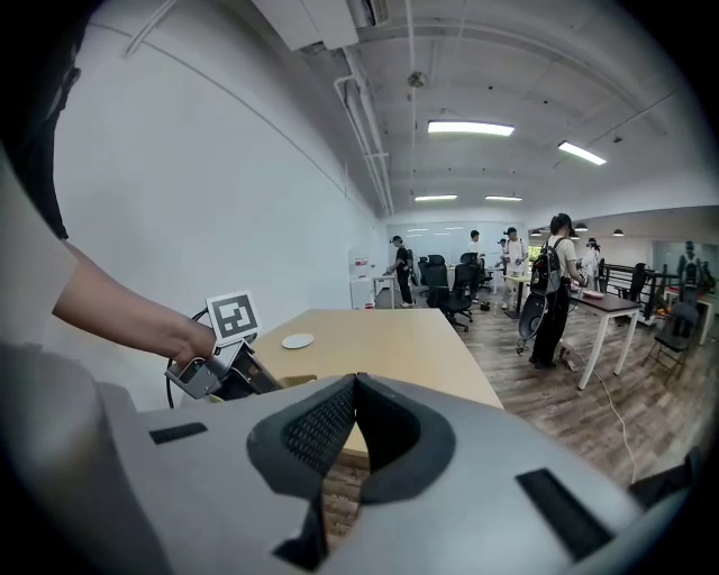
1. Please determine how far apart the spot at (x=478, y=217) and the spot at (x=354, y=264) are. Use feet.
14.6 ft
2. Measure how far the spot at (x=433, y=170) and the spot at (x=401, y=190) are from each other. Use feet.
3.5 ft
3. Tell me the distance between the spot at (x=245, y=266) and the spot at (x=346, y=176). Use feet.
7.3 ft
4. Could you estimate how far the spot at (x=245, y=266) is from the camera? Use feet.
2.5 ft
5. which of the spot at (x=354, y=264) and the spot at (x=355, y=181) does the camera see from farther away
the spot at (x=355, y=181)
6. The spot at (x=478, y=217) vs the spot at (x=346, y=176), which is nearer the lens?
the spot at (x=346, y=176)
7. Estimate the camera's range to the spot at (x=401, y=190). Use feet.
14.7 ft
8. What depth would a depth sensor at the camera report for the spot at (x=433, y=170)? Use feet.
12.8 ft
